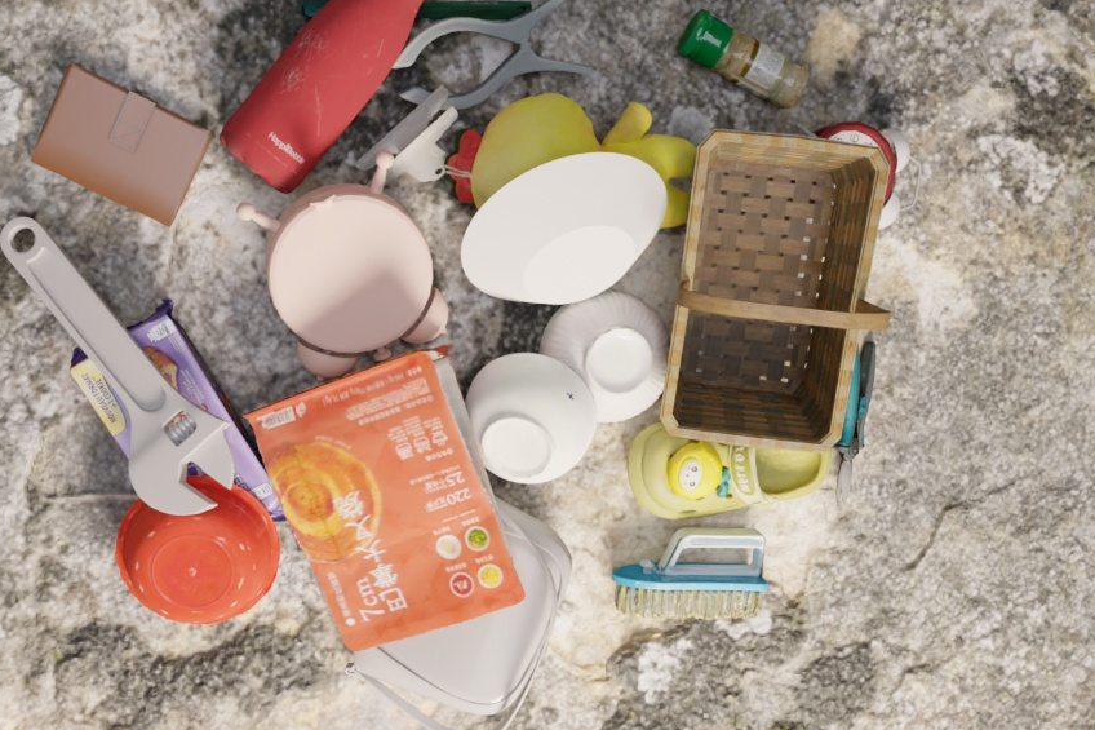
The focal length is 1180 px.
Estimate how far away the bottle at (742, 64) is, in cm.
100.8
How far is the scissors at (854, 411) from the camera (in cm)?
107.0
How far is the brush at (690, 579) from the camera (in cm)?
105.3
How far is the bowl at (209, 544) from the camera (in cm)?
94.3
